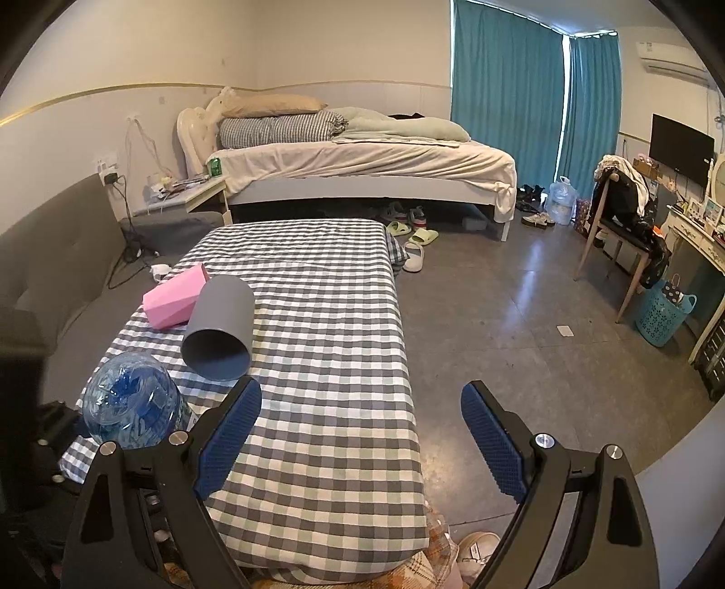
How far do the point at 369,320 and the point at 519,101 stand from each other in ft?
11.90

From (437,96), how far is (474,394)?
334.9 cm

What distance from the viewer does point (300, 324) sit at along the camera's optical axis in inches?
12.74

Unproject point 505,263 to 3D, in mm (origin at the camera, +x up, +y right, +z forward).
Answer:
(247, 854, 1492)

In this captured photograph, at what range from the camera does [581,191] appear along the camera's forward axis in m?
2.42

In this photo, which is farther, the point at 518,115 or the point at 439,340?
the point at 518,115

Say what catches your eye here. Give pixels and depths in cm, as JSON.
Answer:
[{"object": "pink block", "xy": [175, 297], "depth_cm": 29.0}, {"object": "grey cup", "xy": [222, 326], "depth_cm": 22.8}, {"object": "checked tablecloth", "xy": [326, 431], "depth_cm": 21.6}]

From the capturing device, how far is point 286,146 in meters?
1.48

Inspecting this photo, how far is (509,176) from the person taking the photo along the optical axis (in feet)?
4.73

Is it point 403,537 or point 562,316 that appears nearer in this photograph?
point 403,537

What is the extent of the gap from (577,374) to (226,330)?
1166 mm

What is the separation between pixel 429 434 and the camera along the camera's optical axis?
72.1cm

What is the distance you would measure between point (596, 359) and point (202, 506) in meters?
1.36

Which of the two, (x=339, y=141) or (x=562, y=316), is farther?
(x=339, y=141)

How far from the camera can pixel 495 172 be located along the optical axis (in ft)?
4.71

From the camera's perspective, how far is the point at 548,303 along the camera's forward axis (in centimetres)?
119.2

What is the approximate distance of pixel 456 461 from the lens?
647mm

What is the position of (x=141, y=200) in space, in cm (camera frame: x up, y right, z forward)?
(57.5, -121.4, 110.7)
